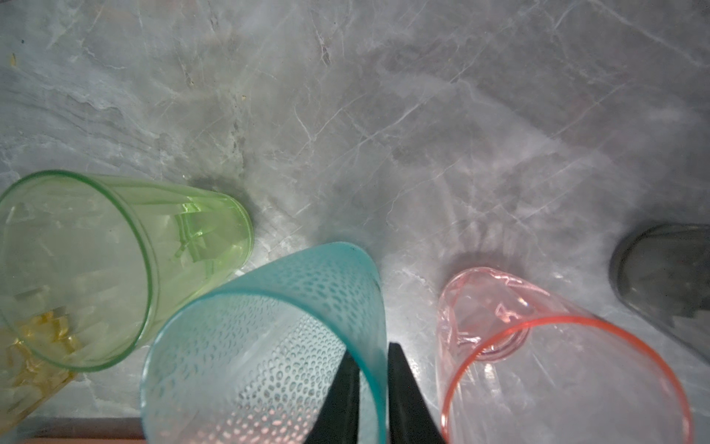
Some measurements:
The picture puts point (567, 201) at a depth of 6.6 inches.
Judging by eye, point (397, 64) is 6.7 inches from the camera.
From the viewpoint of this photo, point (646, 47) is 6.0 inches away.
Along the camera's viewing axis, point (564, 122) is 6.4 inches out.
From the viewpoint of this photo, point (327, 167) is 7.2 inches away.
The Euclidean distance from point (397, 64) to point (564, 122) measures 4.5 inches.
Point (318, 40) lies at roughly 6.9 inches from the camera.
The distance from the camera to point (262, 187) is 7.5 inches.
